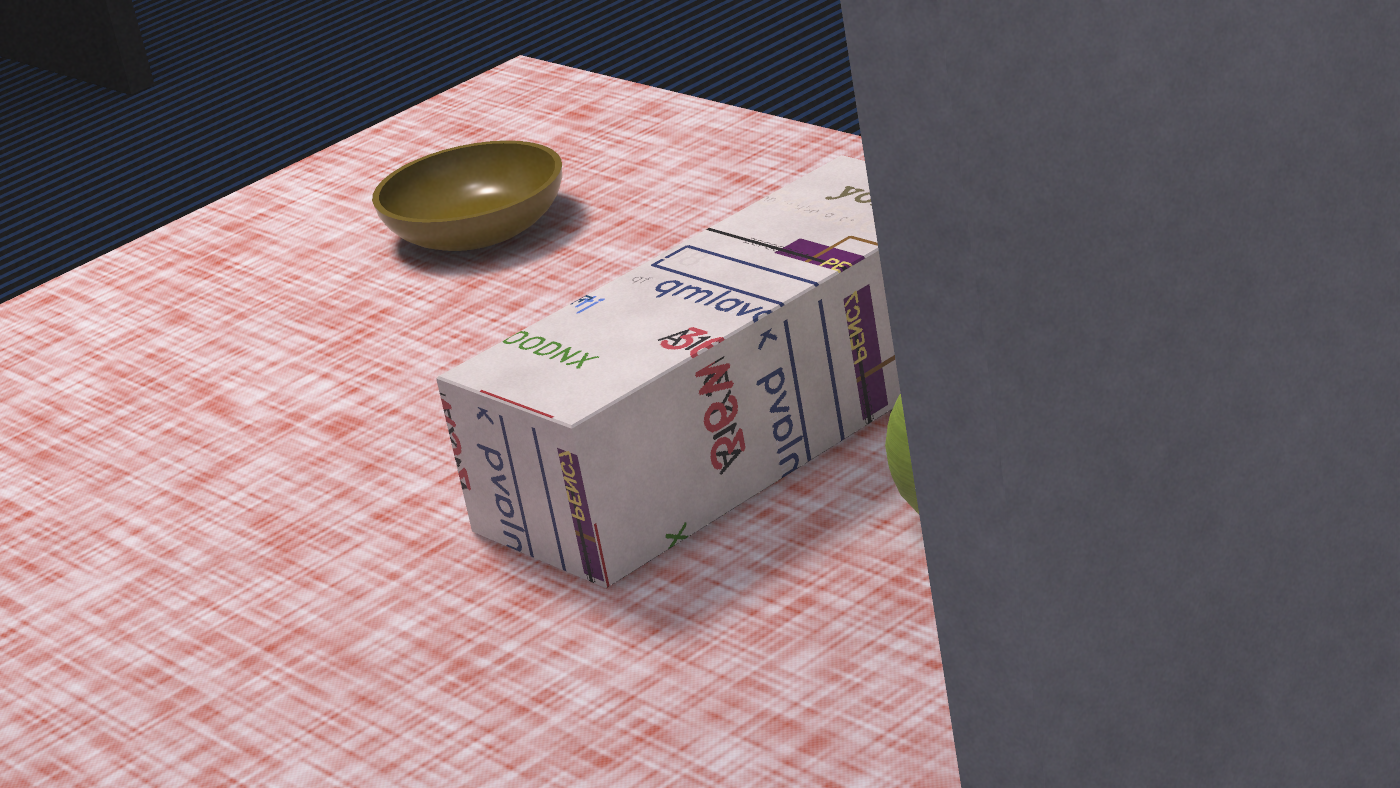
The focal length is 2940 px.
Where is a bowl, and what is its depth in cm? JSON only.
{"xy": [469, 194], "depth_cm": 130.2}
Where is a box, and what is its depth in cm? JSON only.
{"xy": [680, 383], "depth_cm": 99.3}
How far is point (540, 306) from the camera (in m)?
1.201
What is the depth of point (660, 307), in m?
1.032
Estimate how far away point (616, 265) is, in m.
1.224
